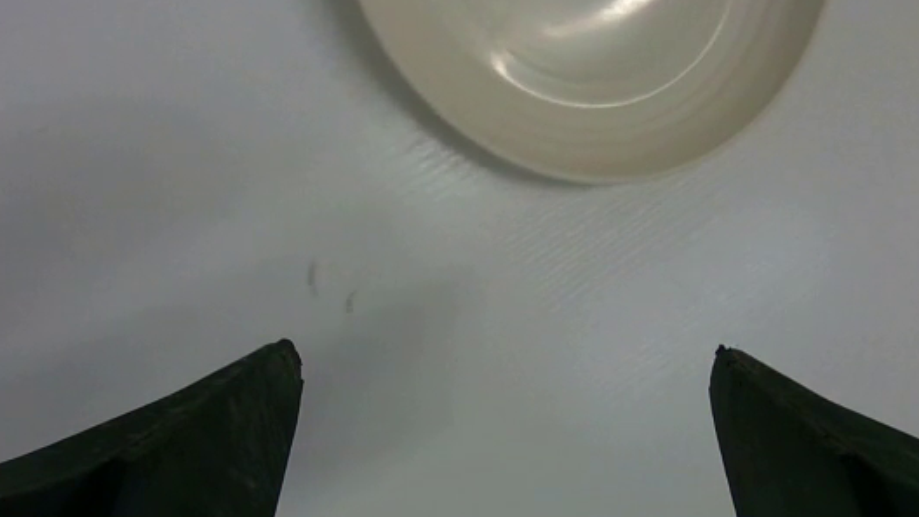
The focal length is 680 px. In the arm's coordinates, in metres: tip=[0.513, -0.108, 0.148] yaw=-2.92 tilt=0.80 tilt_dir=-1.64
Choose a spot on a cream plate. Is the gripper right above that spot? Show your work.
Cream plate: pixel (597, 18)
Spot straight below the gripper: (432, 293)
Gap right in the image ≈ 0.067 m
Gap up in the image ≈ 0.107 m
Image right, in the arm's axes = (cos(yaw), sin(yaw)) = (cos(-2.92), sin(-2.92)) = (-0.976, -0.220)
Image up, in the arm's axes = (-sin(yaw), cos(yaw)) = (0.220, -0.976)
Move = gap right × image right + gap up × image up = 0.067 × (-0.976, -0.220) + 0.107 × (0.220, -0.976) = (-0.042, -0.119) m
New position = tip + move = (0.513, -0.108) + (-0.042, -0.119) = (0.471, -0.227) m
Distance to move = √((-0.042)² + (-0.119)²) = 0.126 m
Lined up (within 0.02 m)? 0.126 ≥ 0.02, so no
